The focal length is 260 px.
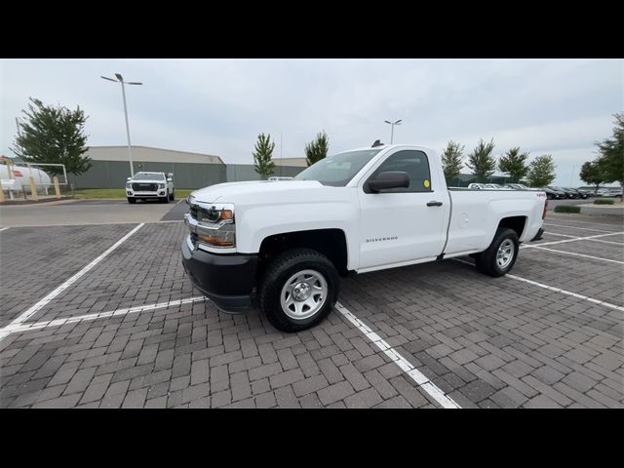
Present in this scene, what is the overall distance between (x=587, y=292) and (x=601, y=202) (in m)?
22.5

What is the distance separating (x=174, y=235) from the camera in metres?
7.47

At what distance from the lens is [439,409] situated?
6.28ft

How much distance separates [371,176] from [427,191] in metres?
0.93

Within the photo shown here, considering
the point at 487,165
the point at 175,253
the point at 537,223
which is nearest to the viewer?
the point at 537,223

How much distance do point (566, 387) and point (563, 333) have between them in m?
1.07

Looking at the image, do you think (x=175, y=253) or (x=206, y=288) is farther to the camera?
(x=175, y=253)

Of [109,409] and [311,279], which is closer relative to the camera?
[109,409]

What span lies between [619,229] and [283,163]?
48.4 m

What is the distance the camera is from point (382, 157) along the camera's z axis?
126 inches

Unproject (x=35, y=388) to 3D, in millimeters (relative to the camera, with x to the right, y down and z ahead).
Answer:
(-2160, 1207, 2047)

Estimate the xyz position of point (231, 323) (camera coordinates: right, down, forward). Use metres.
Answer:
(-0.93, 1.03, 3.04)

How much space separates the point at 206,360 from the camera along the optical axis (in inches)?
95.0

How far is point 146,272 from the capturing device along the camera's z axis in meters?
4.57

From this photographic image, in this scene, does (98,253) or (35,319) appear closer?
(35,319)

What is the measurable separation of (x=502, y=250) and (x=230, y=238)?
15.1 feet

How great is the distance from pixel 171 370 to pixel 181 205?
14528mm

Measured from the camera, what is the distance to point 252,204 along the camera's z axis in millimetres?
2381

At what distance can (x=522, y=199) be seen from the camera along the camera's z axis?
452 cm

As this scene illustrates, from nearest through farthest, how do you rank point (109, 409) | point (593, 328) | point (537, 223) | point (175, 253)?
point (109, 409) < point (593, 328) < point (537, 223) < point (175, 253)

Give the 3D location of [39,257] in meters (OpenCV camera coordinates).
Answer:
(-5.53, 0.48, 5.31)

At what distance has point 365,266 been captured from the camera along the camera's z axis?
3119 mm

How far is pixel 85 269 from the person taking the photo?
4684 millimetres
